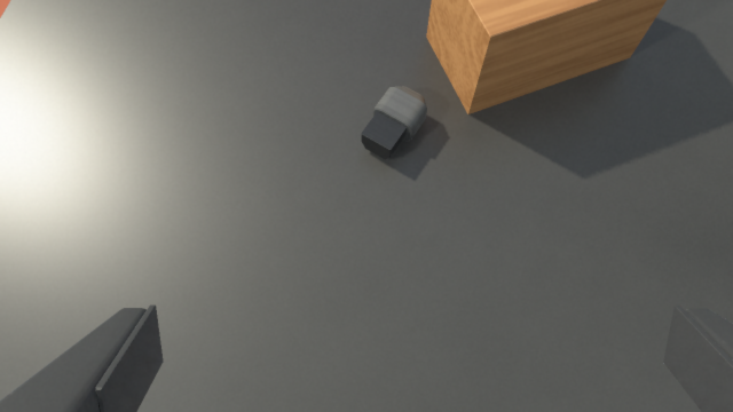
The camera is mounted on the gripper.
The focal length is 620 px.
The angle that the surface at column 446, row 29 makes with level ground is 90 degrees.
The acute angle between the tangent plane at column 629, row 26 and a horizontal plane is 90 degrees.
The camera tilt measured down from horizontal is 67 degrees.
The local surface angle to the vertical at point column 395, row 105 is 90 degrees.
